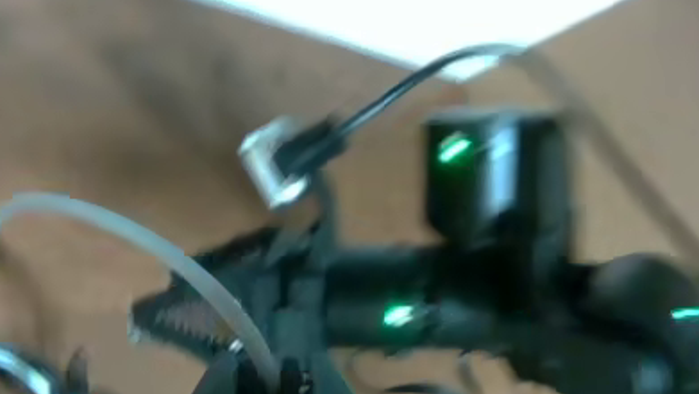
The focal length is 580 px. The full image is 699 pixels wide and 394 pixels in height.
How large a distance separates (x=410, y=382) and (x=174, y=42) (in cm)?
49.0

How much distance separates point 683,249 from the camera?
2.794ft

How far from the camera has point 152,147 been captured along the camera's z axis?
55.0 centimetres

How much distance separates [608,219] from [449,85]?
1.106 feet

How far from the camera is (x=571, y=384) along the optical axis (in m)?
0.250

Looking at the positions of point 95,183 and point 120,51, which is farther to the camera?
point 120,51

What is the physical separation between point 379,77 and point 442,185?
625mm

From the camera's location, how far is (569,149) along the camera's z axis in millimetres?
283

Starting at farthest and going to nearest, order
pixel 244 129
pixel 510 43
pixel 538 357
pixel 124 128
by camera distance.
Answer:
pixel 510 43, pixel 244 129, pixel 124 128, pixel 538 357

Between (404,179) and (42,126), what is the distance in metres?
0.517

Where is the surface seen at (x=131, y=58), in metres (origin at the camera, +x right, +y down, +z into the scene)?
(-0.220, -0.140, 0.559)

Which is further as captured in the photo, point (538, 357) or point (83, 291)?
point (83, 291)

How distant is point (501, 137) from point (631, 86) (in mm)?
722

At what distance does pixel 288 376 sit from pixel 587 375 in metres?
0.196

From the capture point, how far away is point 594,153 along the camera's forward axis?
92.9 centimetres

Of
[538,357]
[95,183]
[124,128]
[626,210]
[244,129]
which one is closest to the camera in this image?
[538,357]

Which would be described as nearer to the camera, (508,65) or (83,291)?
(83,291)

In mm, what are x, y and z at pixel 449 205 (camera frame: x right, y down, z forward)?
(47, 4, 287)

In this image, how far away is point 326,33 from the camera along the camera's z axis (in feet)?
2.653

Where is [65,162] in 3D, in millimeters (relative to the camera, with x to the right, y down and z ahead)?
(-247, -30, 477)

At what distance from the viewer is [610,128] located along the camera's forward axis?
914 mm

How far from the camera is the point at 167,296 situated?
0.965 ft

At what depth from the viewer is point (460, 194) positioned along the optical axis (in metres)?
0.283
